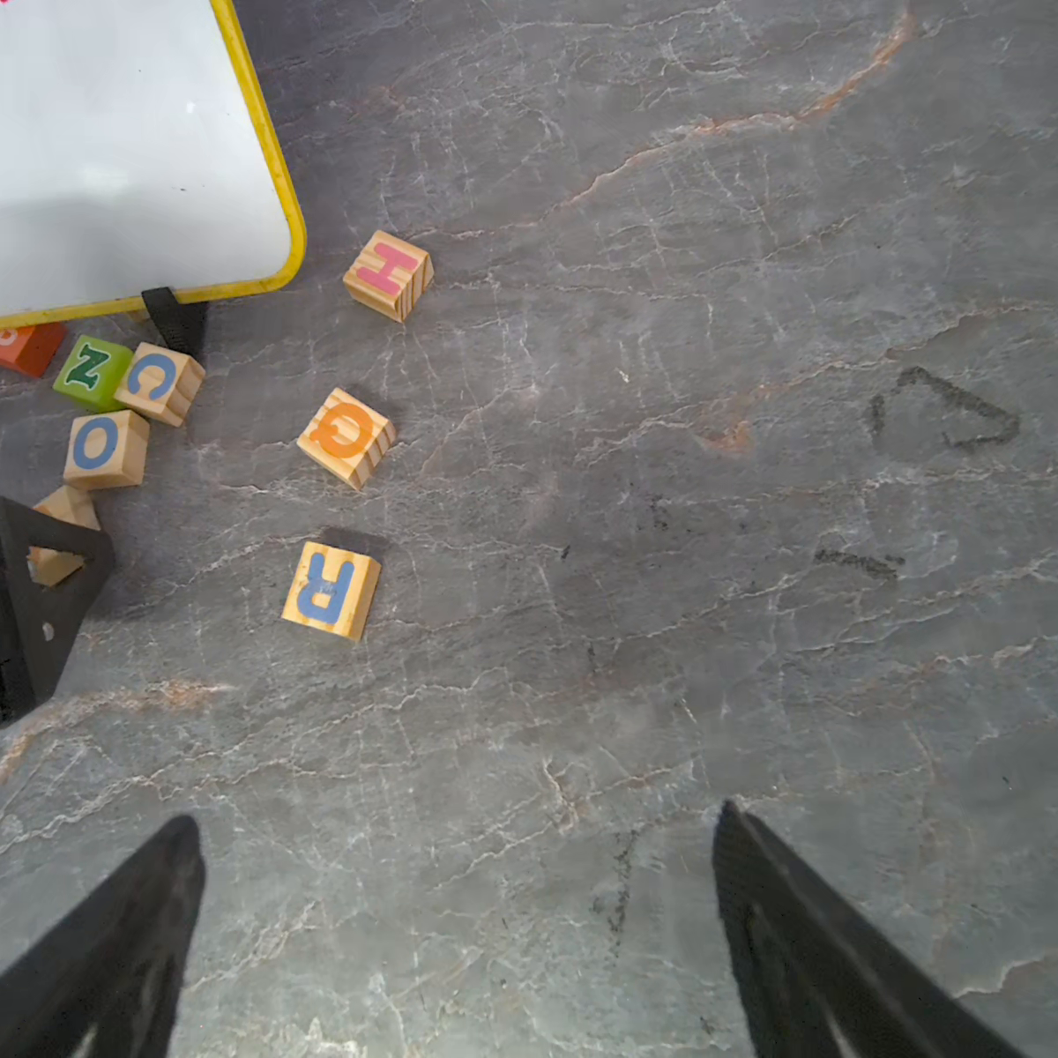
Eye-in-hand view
Working leftmost-first in the camera view, which should be grasped before the other, the plus-sign cube at column 390, row 273 or the orange cube at column 25, row 346?
the orange cube
If the photo were mistakenly rotated 180 degrees and then flipped left-to-right, which side of centre would the block at column 331, row 597 be on, left or right?
left
With the camera turned upside down around its lens axis, which side of the orange cube at column 25, row 346 would the plus-sign cube at column 390, row 273 be on, right or left?
left
If a level laser beam moves downward across the image from its top, which of the orange cube at column 25, row 346 or the block at column 331, row 597 does it cross first?
the orange cube
